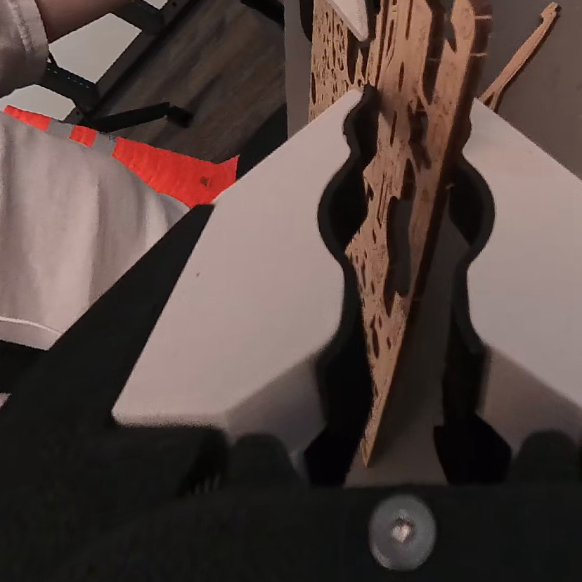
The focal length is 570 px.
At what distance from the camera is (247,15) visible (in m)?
2.44

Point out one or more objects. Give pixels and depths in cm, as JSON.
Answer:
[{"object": "thin wooden sheet", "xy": [416, 84], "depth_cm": 10.9}]

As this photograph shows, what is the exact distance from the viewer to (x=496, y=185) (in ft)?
0.30

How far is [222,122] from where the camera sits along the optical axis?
226.5 centimetres

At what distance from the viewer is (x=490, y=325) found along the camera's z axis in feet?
0.24

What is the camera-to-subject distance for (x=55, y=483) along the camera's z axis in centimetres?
7.1

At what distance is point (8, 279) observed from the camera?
308mm

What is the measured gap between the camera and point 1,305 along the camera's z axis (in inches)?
11.87
